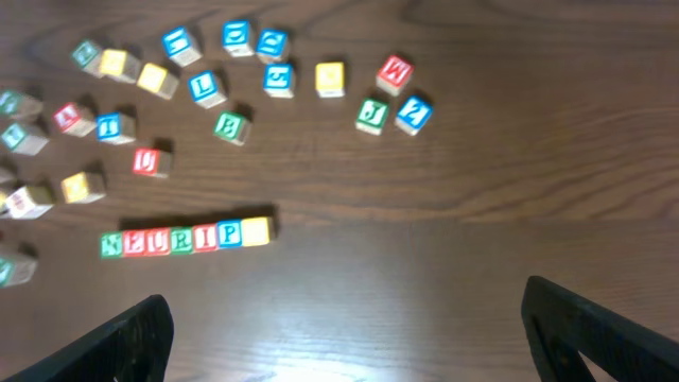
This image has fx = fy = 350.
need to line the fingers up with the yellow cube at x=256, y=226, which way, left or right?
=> Left
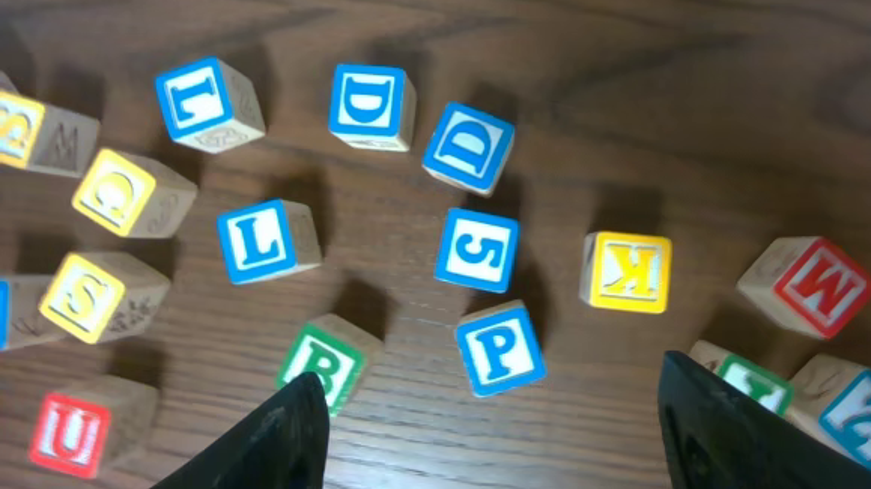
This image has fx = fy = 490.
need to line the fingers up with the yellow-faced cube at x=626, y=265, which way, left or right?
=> Right
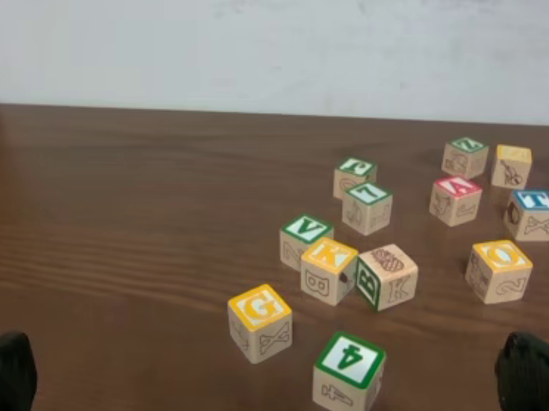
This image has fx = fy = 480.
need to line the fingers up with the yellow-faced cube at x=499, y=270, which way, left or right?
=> Right
